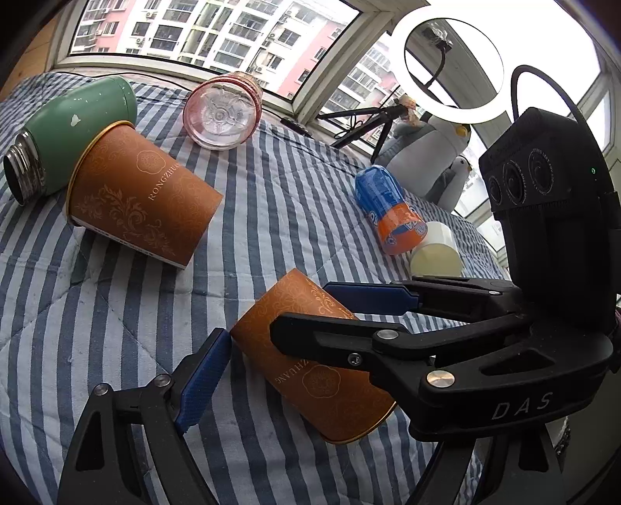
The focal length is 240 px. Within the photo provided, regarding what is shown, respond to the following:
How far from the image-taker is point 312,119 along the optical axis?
18.68 inches

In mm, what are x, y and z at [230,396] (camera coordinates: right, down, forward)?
(-45, 73, 113)

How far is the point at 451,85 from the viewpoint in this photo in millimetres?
382

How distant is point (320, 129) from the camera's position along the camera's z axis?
49.7 centimetres

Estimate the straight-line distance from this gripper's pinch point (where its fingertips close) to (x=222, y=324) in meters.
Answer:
0.06

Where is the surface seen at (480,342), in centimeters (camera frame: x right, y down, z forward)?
(5.8, 2.7, 6.4)

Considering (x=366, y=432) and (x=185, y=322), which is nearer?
(x=366, y=432)

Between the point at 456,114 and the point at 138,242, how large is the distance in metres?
0.51

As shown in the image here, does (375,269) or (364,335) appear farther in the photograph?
(375,269)

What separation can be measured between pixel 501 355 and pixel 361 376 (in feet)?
0.21

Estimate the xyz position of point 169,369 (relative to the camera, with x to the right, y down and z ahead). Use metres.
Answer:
(-0.076, 0.056, 0.103)

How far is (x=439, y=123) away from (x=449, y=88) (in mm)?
111

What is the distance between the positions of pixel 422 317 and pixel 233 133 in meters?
0.30

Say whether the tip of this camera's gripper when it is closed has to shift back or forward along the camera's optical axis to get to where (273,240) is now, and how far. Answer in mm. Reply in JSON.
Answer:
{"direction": "forward", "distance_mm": 73}

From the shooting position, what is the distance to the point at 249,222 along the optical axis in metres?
0.20

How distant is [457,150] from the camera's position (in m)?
0.48

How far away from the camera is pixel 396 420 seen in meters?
0.16

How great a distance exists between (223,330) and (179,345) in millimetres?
33

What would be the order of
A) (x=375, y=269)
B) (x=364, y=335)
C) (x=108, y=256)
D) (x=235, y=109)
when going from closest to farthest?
1. (x=364, y=335)
2. (x=108, y=256)
3. (x=235, y=109)
4. (x=375, y=269)

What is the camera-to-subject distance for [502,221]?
10.3cm

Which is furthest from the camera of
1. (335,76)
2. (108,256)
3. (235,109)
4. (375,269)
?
(335,76)

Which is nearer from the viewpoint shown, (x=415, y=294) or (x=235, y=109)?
(x=415, y=294)

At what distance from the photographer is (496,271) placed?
0.61m

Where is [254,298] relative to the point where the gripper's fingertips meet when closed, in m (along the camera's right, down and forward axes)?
(-0.040, -0.012, 0.030)

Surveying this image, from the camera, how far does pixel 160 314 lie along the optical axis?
11.7 cm

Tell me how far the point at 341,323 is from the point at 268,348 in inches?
1.63

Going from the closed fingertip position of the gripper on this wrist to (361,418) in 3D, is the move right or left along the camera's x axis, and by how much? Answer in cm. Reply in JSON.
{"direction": "right", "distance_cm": 2.4}
